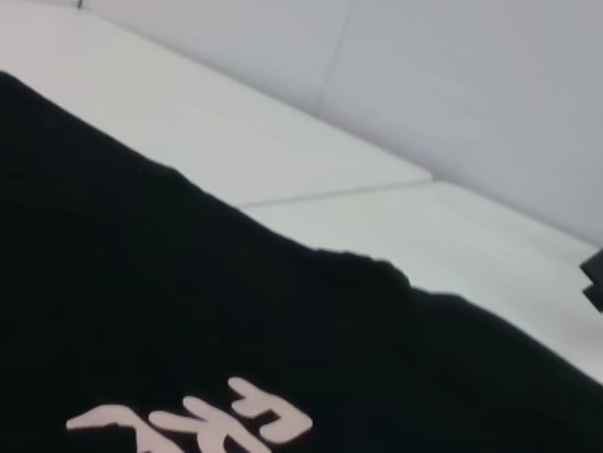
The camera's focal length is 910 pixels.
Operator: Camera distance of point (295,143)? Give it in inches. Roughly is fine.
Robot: Estimated at 35 in.
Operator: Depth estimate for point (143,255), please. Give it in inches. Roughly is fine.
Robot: It's roughly 21 in from the lens.
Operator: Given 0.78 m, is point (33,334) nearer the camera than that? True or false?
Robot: true
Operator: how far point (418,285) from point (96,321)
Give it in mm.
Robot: ~266 mm
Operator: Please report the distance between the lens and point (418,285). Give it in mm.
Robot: Close to 633 mm.
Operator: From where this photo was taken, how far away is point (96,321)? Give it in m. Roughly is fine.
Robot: Its depth is about 0.44 m.
